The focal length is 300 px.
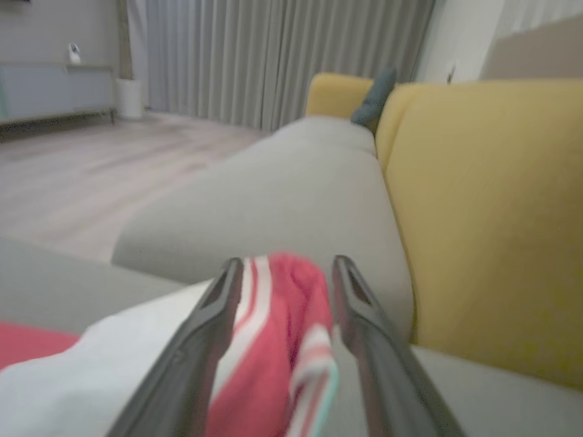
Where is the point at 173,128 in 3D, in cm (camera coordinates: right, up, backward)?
(-117.1, 88.8, -302.3)

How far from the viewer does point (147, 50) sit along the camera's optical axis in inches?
142.38

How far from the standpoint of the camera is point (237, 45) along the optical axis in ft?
11.233

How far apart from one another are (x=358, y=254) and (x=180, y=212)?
1.135ft

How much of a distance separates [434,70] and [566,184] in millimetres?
2407

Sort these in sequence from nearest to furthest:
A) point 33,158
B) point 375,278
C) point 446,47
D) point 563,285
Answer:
point 563,285, point 375,278, point 33,158, point 446,47

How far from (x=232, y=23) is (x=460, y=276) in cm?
375.5

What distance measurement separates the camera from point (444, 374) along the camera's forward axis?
298 millimetres

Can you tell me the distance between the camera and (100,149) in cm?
206.1

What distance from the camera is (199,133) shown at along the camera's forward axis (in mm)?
2984

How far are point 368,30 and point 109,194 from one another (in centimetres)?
297.0

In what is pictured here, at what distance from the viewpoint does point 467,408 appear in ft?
0.841

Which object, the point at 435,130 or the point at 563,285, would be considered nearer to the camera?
the point at 563,285

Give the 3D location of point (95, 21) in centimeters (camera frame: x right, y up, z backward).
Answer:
(-179.4, 180.3, -275.4)

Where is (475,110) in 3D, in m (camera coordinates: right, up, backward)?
(0.337, 0.198, -0.566)

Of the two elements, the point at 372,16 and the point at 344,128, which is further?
the point at 372,16

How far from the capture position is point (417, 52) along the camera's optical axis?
3.134m

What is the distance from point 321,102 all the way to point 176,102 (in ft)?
6.871

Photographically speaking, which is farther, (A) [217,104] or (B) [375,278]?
(A) [217,104]

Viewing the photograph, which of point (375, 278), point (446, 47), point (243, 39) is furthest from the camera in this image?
point (243, 39)

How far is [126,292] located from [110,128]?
2872 mm

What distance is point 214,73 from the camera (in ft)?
11.710

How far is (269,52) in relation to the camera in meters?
3.383
